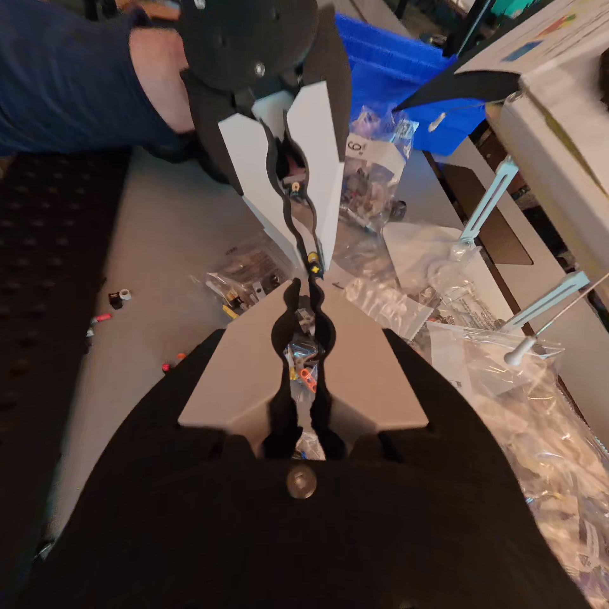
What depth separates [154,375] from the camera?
0.216 meters

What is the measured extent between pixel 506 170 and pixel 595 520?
34.1 centimetres

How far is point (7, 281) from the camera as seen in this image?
0.200m

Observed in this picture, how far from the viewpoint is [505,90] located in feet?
0.863

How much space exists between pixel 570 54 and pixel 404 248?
21.8cm

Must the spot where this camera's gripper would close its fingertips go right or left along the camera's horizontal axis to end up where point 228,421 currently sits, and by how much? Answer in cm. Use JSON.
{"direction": "left", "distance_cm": 1.9}

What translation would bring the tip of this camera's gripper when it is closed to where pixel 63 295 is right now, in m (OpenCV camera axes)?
(-0.195, 0.008, 0.054)

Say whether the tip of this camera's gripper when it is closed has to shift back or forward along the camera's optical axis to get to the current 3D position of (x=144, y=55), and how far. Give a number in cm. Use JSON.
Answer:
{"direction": "forward", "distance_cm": 4.5}

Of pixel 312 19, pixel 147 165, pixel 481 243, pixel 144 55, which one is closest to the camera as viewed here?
pixel 312 19

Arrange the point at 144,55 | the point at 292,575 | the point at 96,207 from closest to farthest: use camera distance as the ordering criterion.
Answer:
the point at 292,575 → the point at 144,55 → the point at 96,207

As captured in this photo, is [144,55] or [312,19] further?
[144,55]

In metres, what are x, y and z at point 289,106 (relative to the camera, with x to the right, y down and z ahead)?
(-0.010, -0.123, 0.159)

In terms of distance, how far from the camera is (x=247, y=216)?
0.325 m

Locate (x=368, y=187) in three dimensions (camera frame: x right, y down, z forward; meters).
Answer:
(0.089, -0.163, 0.355)

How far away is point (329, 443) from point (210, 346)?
17.8 cm

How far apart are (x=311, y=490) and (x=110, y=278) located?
277 mm

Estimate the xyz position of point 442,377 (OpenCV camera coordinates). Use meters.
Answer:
(0.041, 0.022, 0.076)

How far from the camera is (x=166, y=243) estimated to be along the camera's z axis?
10.94 inches

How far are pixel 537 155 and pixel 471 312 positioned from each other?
0.163m

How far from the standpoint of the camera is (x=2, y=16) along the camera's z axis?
195mm

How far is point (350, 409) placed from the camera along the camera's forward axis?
0.067m

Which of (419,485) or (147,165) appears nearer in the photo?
(419,485)

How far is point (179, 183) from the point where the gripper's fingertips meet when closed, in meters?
0.270

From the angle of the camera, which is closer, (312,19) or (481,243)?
(312,19)

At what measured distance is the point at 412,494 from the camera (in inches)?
1.87

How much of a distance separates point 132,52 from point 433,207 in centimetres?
43.2

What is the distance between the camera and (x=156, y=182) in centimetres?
31.4
